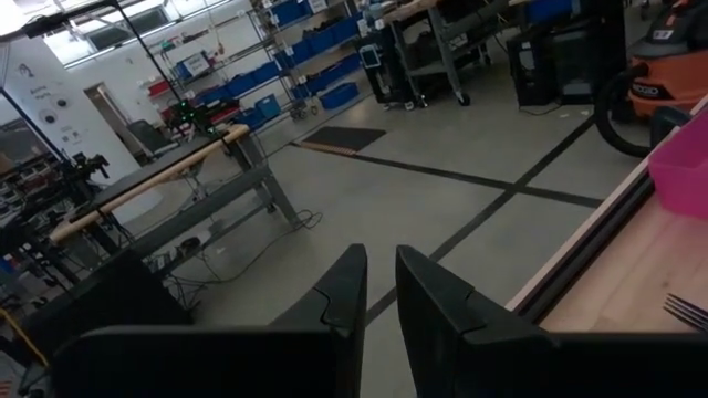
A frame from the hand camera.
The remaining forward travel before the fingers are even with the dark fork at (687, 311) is 0.169 m.
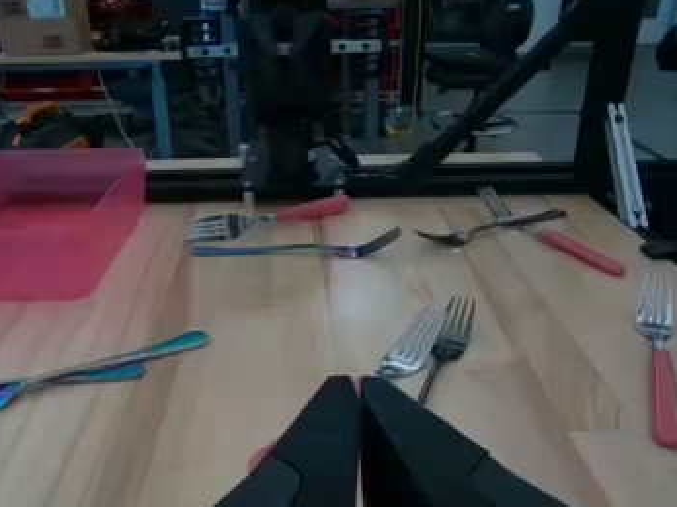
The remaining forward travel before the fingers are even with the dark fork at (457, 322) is 0.361 m.
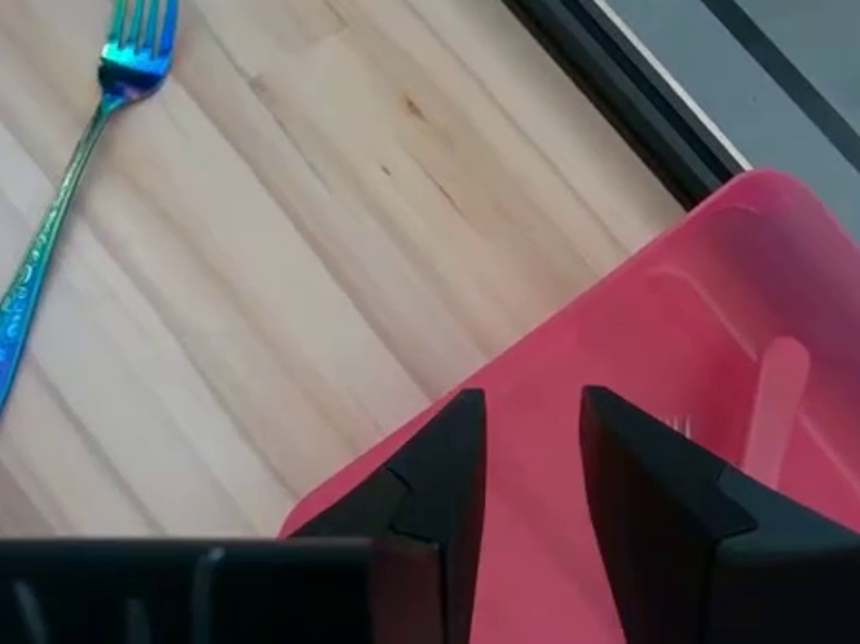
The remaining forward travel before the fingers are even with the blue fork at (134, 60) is 0.145 m.
